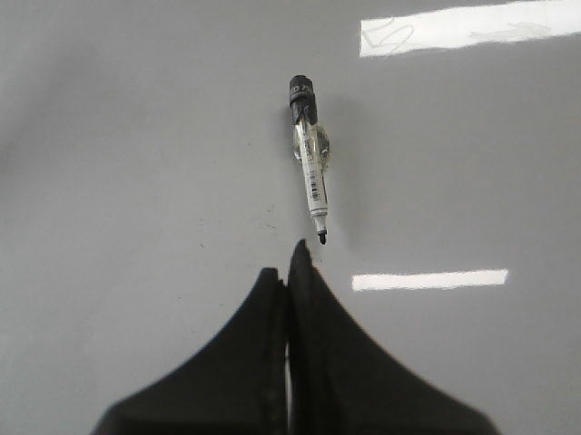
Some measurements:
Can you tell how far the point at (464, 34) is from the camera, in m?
0.384 metres

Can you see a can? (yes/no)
No

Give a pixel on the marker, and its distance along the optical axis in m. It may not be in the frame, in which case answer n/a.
(310, 163), 0.346 metres

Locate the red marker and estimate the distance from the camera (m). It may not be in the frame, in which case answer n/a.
n/a

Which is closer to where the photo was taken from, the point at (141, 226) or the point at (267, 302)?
The point at (267, 302)

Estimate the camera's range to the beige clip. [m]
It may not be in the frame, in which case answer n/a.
n/a

